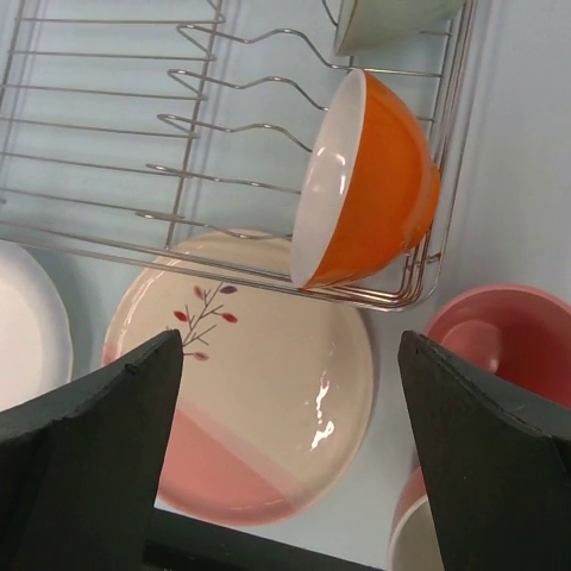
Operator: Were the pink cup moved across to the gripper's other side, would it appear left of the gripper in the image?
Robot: Yes
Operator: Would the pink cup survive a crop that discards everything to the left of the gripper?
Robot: Yes
